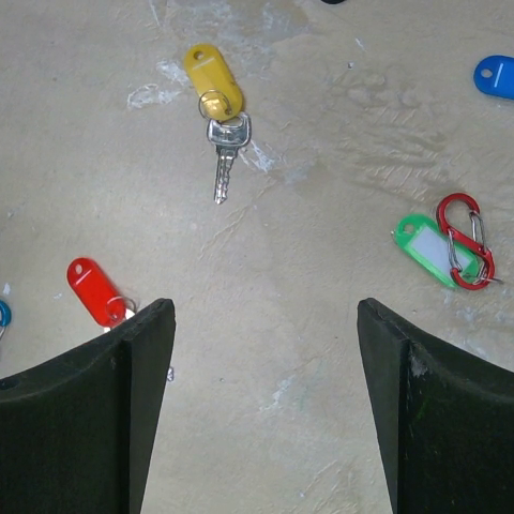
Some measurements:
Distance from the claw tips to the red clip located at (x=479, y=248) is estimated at 13.1 centimeters.
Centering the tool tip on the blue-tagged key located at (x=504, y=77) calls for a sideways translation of 12.4 centimeters to the right.
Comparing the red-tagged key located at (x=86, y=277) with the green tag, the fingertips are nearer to the green tag.
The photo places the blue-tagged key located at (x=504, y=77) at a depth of 21.5 centimeters.
